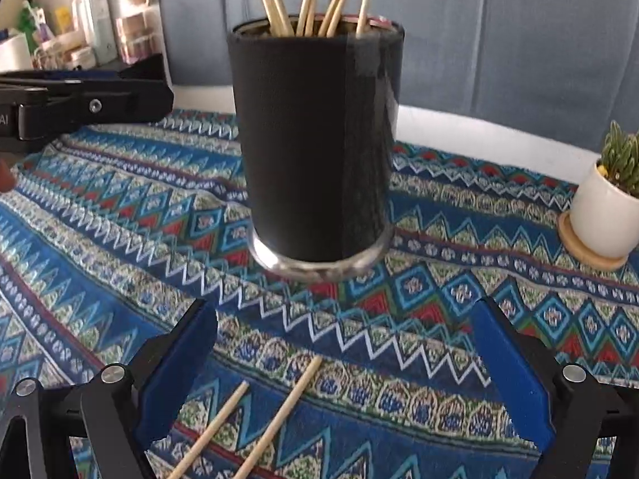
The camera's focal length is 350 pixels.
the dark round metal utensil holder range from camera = 17.0 cm
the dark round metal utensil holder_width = 9.5 cm
